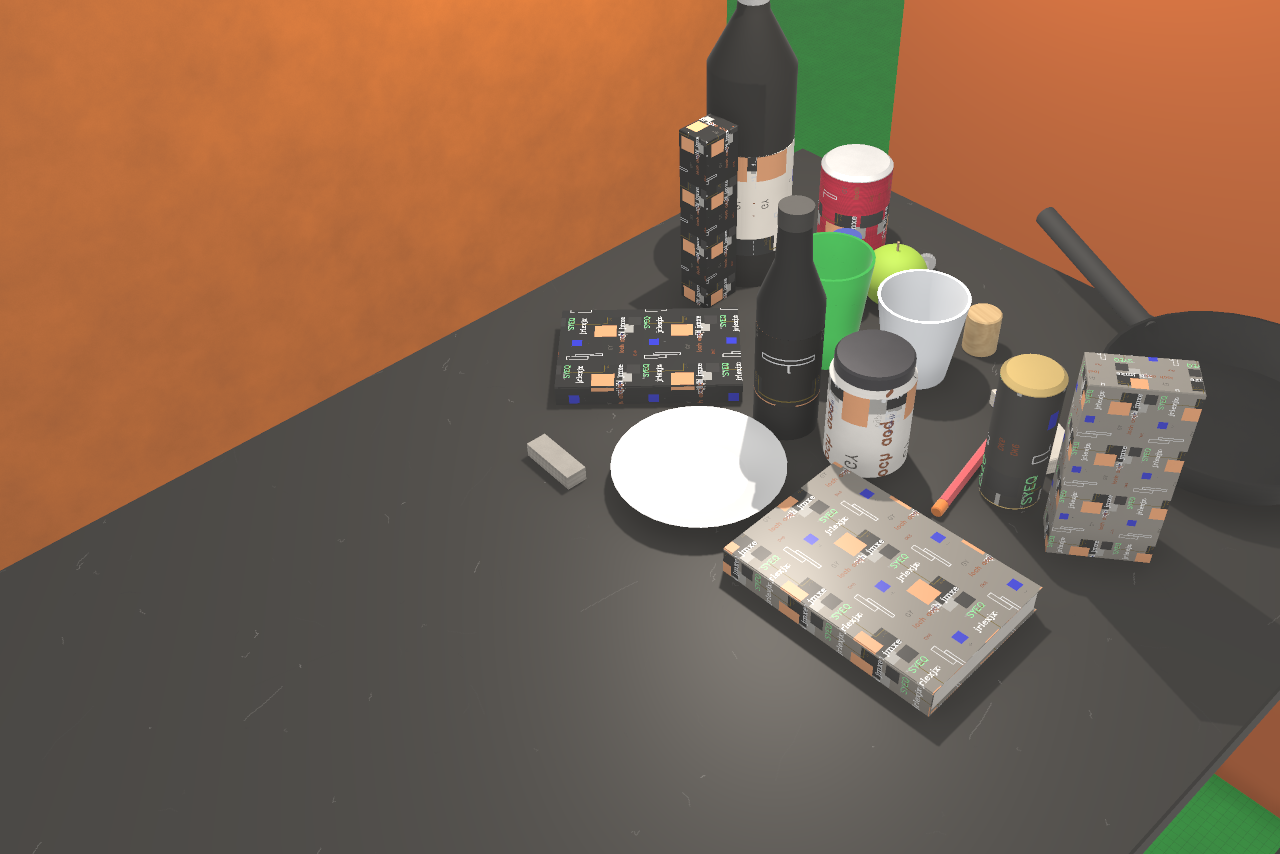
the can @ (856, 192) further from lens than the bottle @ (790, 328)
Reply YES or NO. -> YES
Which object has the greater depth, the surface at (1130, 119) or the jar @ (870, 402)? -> the surface at (1130, 119)
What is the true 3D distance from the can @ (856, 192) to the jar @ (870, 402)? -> about 0.33 m
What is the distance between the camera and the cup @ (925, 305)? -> about 1.23 m
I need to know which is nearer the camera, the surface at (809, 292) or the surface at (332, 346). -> the surface at (809, 292)
